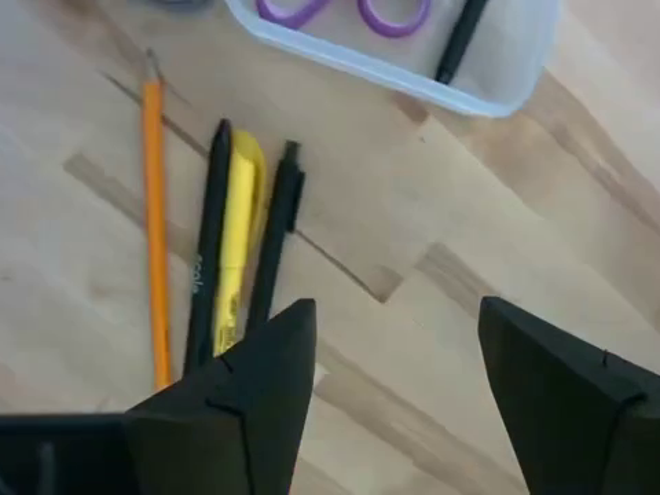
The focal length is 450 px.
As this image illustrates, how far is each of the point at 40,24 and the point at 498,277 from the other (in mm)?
244

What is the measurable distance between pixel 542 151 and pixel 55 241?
0.241 metres

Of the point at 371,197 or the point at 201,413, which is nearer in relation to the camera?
the point at 201,413

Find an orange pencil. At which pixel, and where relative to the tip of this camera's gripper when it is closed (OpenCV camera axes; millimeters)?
(156, 235), offset (-99, -24, 105)

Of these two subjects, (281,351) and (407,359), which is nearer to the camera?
(281,351)

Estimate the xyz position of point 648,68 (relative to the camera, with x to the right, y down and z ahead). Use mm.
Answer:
(171, -96, 224)

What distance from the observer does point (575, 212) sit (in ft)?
0.756

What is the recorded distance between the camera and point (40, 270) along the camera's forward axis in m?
0.215

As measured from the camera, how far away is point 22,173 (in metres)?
0.210

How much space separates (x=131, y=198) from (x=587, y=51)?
0.240m

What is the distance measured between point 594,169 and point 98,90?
0.248 metres

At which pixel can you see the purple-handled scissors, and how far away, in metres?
(399,29), 0.201 metres

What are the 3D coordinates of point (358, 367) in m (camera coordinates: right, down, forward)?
(0.015, 0.062, 0.231)

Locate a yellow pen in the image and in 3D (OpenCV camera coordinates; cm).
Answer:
[242,235], at (-4.0, -0.5, 21.1)

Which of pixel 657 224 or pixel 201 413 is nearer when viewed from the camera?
pixel 201 413

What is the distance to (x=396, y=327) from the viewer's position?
0.230m

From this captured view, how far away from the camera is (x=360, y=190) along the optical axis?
0.726 ft

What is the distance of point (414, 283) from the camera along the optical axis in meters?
0.228

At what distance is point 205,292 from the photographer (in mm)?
214

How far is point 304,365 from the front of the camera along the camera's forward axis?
8.9 cm
